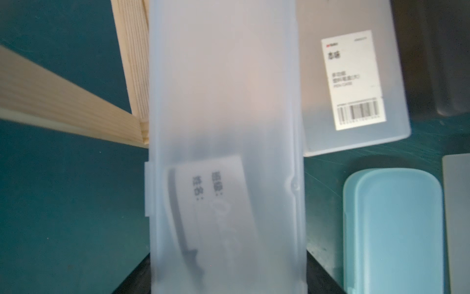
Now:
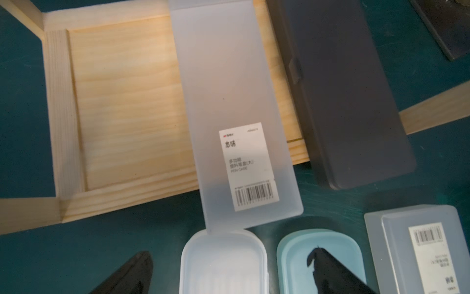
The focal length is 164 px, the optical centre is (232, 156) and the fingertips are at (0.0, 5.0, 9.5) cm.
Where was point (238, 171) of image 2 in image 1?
[342, 87]
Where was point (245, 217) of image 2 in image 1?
[347, 136]
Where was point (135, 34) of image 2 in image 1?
out of view
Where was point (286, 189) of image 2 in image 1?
[393, 108]
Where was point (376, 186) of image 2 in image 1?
[461, 127]
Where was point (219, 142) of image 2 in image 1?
[321, 52]
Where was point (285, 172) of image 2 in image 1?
[394, 89]
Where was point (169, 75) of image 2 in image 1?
out of view
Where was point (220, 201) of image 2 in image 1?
[320, 119]
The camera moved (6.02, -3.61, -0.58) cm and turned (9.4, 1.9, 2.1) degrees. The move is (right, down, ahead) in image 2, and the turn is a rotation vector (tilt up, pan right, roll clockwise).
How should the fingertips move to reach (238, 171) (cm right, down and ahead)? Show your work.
In image 1: (342, 87)
Lens distortion: small
With the camera's turn undone = (342, 87) rotated by (-9.4, -1.9, -2.1) degrees = (327, 114)
Shift in x = 327 − 238 = 89 px
Pixels from centre = 327 − 232 = 95 px
Depth = (focal length × move right − pixels from centre × move ahead) ÷ shift = (164 × 6.02 − 95 × (-0.58)) ÷ 89 = (987.28 − (-55.1)) ÷ 89 = 1042.38 ÷ 89 = 11.7 cm
Right of the camera = (x − centre x) × depth ÷ focal length = (238 − 232) × 11.7 ÷ 164 = 0.4 cm
Down from the camera = (y − centre y) × depth ÷ focal length = (171 − 156) × 11.7 ÷ 164 = 1.1 cm
Offset = (right, down, depth) − fingertips = (0.4, 1.1, 11.7) − (0.0, 5.0, 9.5) = (0.4, -3.9, 2.2) cm
Would closing now pinch that exact spot? no
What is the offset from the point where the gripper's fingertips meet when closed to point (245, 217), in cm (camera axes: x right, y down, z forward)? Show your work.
In image 1: (347, 136)
Lens distortion: small
With the camera's turn undone = (347, 136) rotated by (-9.4, -1.9, -2.1) degrees = (338, 159)
Shift in x = 338 − 245 = 93 px
Pixels from centre = 338 − 232 = 106 px
Depth = (focal length × move right − pixels from centre × move ahead) ÷ shift = (164 × 6.02 − 106 × (-0.58)) ÷ 93 = (987.28 − (-61.48)) ÷ 93 = 1048.76 ÷ 93 = 11.3 cm
Right of the camera ≈ 0.9 cm
Down from the camera ≈ 3.9 cm
Offset = (right, down, depth) − fingertips = (0.9, 3.9, 11.3) − (0.0, 5.0, 9.5) = (0.9, -1.1, 1.8) cm
Would closing now pinch that exact spot? no
